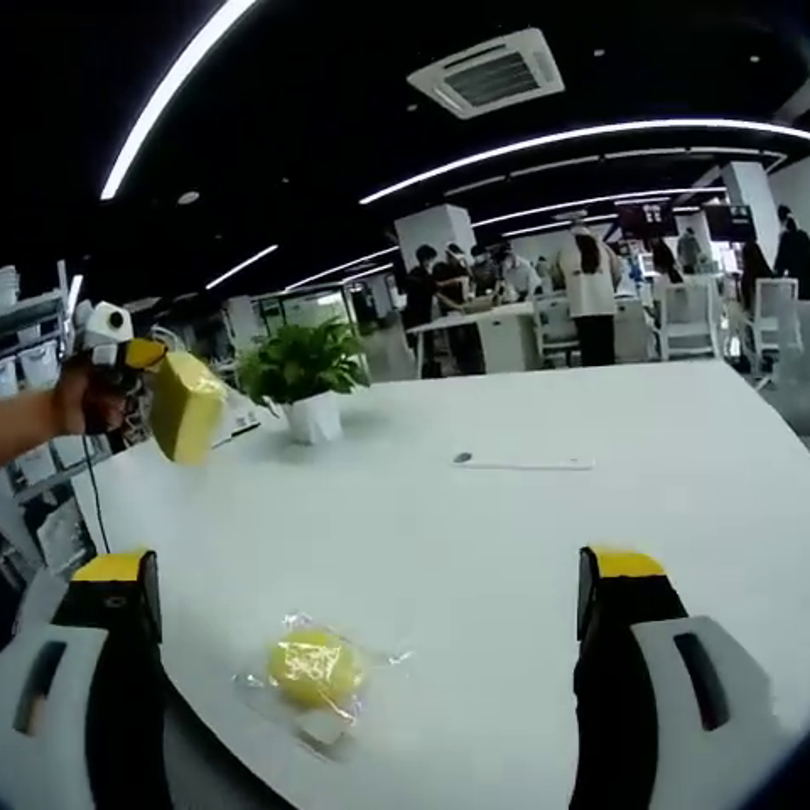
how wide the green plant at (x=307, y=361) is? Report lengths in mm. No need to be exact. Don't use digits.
one hundred ninety millimetres
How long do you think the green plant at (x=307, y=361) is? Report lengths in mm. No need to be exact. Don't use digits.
three hundred forty millimetres
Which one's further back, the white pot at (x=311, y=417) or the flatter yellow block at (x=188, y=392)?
the white pot
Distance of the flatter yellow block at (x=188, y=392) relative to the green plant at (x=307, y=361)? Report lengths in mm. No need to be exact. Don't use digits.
six hundred seven millimetres
